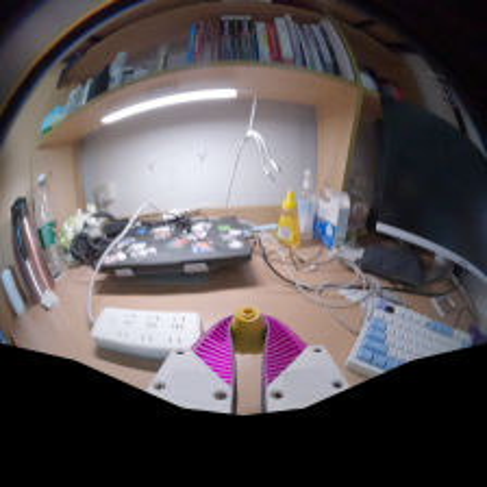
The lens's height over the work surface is 9.1 inches.
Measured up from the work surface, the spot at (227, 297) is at 0.0 inches.
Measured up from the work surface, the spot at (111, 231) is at 2.5 inches.
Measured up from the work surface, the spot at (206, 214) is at 2.3 inches.
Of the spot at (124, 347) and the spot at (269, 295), the spot at (124, 347) is higher.
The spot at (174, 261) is 2.3 inches above the work surface.
